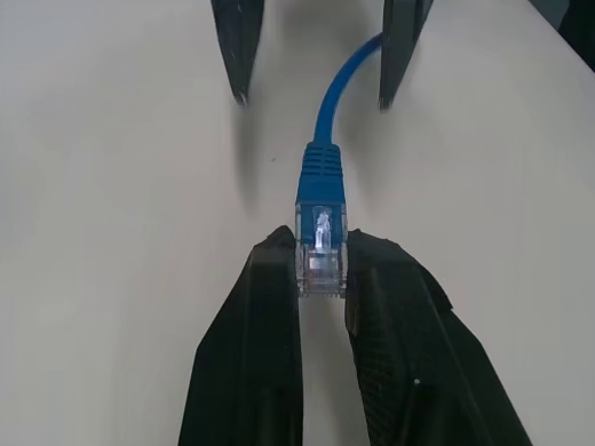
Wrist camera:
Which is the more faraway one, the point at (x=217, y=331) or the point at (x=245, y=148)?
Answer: the point at (x=245, y=148)
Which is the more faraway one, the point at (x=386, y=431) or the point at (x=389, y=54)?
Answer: the point at (x=389, y=54)
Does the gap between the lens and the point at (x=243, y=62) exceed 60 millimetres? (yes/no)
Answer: yes
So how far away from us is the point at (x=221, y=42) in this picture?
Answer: 131 millimetres
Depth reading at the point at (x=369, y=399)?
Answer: 76 millimetres
